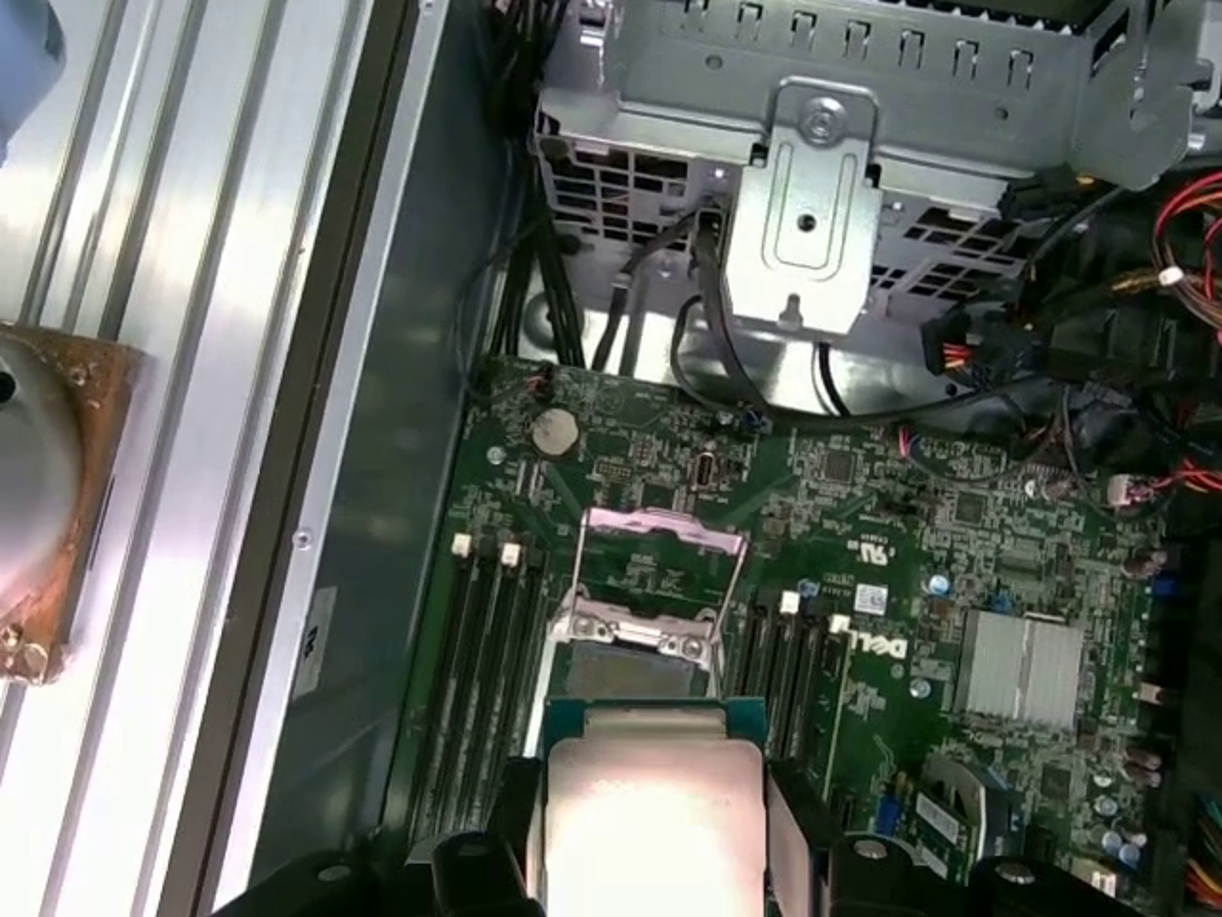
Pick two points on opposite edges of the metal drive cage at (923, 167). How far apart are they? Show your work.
True span ≈ 19.9 cm
Edge pixels: (543, 167), (1167, 167)
Span in pixels = 1167 − 543 = 624 px
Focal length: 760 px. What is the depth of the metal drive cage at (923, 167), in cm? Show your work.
Depth = focal length × true span / span in pixels = 760 × 19.9 / 624 = 24.2 cm
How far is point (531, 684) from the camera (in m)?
0.317
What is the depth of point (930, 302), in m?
0.341
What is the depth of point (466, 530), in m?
0.325
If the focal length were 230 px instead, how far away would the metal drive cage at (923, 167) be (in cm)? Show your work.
Depth = focal length × true span / span in pixels = 230 × 19.9 / 624 = 7.3 cm
